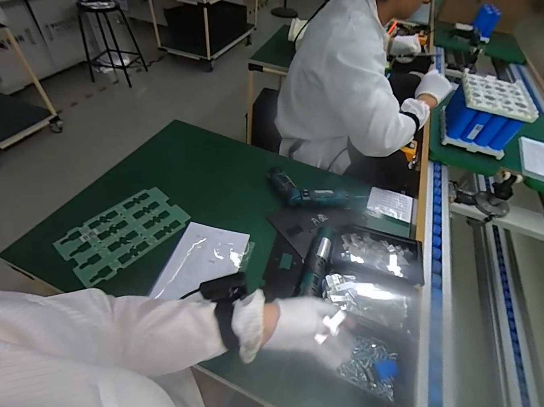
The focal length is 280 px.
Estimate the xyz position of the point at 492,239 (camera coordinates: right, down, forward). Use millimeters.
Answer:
(885, 143, 1112)

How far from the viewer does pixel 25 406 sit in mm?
200

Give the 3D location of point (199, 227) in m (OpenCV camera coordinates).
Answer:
(-0.173, 0.057, 0.663)

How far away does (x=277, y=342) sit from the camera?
1.286 feet

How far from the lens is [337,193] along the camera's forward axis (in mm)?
725

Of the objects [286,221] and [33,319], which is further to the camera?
[286,221]

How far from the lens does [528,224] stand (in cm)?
89.4

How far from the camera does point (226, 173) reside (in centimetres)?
119.7

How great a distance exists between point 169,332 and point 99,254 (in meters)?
0.331

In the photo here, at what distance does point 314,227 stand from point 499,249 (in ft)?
2.984

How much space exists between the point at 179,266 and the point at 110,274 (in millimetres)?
133

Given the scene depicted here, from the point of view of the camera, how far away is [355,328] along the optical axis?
1.628ft

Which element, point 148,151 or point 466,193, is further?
point 148,151

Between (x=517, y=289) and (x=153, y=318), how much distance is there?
1.289 m

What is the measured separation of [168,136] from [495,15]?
5.988 ft

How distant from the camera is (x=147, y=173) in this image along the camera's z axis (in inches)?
48.41

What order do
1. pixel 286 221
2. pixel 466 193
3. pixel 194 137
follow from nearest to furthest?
pixel 286 221 → pixel 466 193 → pixel 194 137

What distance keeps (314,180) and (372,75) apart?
0.339m

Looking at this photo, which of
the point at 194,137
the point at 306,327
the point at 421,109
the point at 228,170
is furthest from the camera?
the point at 228,170

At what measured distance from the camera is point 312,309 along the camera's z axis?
0.399 m

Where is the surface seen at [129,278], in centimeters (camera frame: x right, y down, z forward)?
(-28.9, 15.3, 56.5)

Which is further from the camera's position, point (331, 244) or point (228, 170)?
point (228, 170)

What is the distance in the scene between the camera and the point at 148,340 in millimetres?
358
